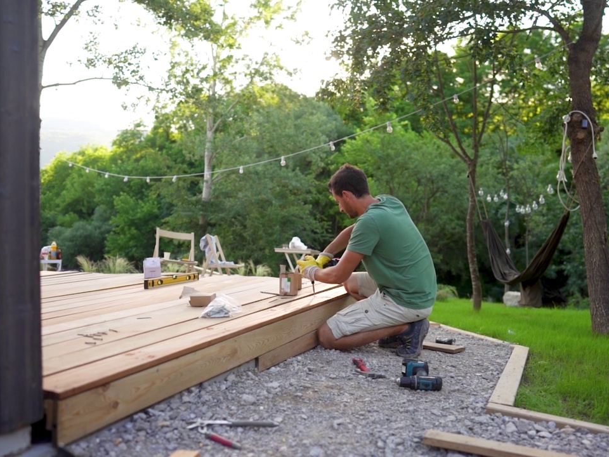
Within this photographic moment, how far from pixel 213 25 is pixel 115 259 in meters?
5.26

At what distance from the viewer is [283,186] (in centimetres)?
1637

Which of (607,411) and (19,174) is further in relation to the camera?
(607,411)

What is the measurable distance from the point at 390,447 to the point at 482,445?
0.32 meters

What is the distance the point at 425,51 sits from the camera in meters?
5.45

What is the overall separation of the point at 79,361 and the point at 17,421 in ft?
1.41

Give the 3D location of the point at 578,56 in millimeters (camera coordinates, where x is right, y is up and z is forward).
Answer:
(2226, 1398, 4786)

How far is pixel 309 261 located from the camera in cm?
355

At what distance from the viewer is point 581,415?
101 inches

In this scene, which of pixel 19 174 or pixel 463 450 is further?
pixel 463 450

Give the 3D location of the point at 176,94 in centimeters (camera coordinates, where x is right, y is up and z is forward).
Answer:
(-257, 269, 1228)

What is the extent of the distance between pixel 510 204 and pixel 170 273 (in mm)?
12542

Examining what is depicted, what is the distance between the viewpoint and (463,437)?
215cm

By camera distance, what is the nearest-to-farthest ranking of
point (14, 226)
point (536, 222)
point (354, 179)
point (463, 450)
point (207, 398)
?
point (14, 226) < point (463, 450) < point (207, 398) < point (354, 179) < point (536, 222)

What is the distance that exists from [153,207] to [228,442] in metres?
18.9

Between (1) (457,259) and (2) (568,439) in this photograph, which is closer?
(2) (568,439)

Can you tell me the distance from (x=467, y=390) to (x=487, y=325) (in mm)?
2217

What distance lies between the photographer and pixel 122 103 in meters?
13.4

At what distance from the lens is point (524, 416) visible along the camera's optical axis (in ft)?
8.14

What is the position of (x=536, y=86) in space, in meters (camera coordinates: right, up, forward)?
(2.55, 1.57, 6.51)

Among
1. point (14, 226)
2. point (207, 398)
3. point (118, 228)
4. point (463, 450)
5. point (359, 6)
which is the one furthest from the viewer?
point (118, 228)

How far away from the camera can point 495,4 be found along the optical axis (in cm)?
480

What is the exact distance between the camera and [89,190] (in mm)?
25071
